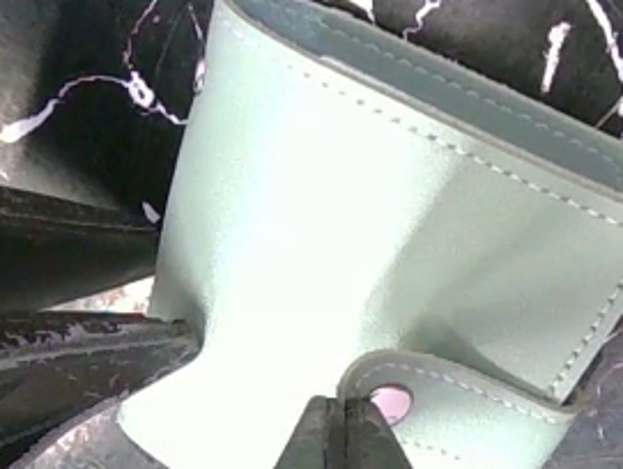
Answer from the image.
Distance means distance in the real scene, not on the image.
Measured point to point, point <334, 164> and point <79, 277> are 0.06 meters apart.
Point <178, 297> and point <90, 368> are 0.02 meters apart.
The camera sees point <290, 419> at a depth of 0.17 meters.
